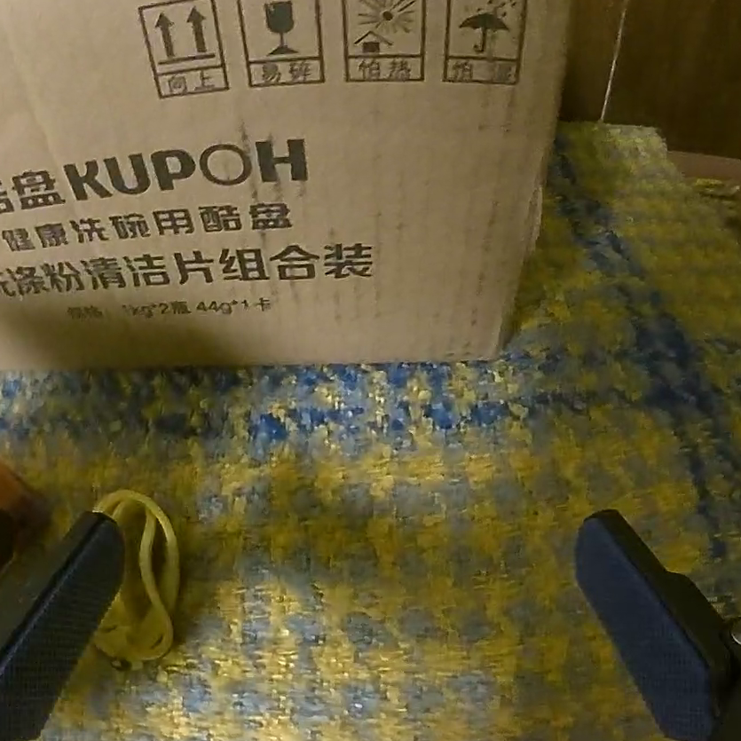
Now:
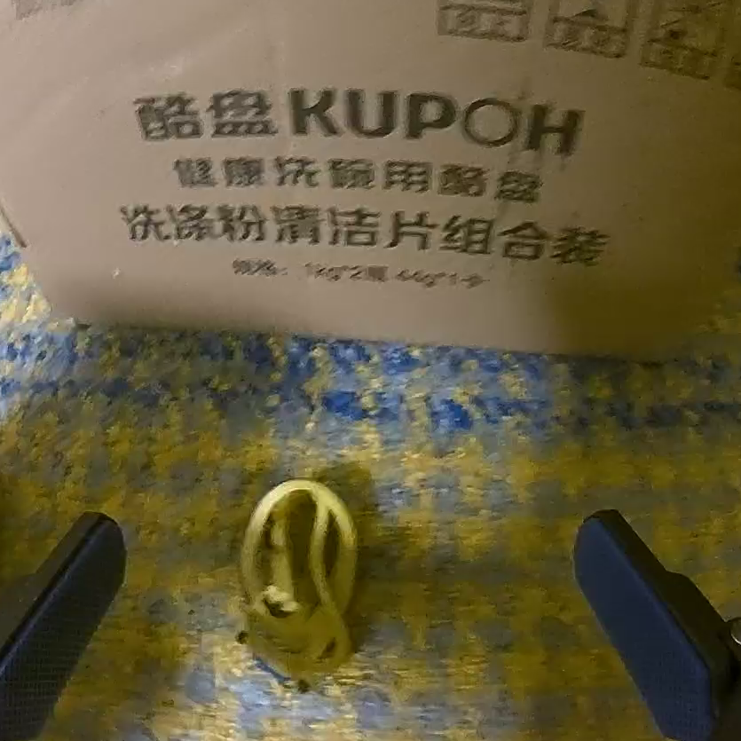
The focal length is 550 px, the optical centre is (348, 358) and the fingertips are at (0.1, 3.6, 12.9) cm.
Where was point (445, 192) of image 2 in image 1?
[209, 230]
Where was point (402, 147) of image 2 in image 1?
[161, 198]
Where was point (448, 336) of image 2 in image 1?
[266, 356]
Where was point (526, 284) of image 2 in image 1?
[312, 301]
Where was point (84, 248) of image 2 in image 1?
out of view
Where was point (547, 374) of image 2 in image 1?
[362, 382]
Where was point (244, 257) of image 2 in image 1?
[74, 305]
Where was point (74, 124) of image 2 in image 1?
out of view
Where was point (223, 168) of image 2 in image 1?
[36, 233]
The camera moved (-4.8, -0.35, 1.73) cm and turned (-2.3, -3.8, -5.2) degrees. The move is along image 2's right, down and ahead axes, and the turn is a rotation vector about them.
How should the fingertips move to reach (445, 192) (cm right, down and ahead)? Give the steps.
In image 1: (209, 230)
Lens distortion: small
With the camera's turn undone = (209, 230) rotated by (2.3, 3.8, 5.2) degrees = (259, 198)
Disparity in x = 259 - 445 = -186 px
Pixels from centre = 259 - 348 = -89 px
Depth = (focal length · move right - pixels from centre · move ahead) / disparity = (550 · (-4.8) - (-89) · 1.73) / (-186) = (-2640 - (-153.97)) / (-186) = -2486.03 / (-186) = 13.4 cm
Right of the camera ≈ 2.5 cm
Down from the camera ≈ -4.3 cm
From the fingertips = (right, down, depth) - fingertips = (2.5, -4.3, 13.4) - (0.1, 3.6, 12.9) = (2.4, -7.9, 0.5) cm
Between the fingers? no
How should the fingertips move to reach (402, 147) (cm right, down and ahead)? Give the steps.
In image 1: (161, 198)
Lens distortion: too large to triangulate
Depth ≈ 11.7 cm
Right of the camera ≈ 1.2 cm
Down from the camera ≈ -4.8 cm
From the fingertips = (right, down, depth) - fingertips = (1.2, -4.8, 11.7) - (0.1, 3.6, 12.9) = (1.1, -8.4, -1.2) cm
Between the fingers? no
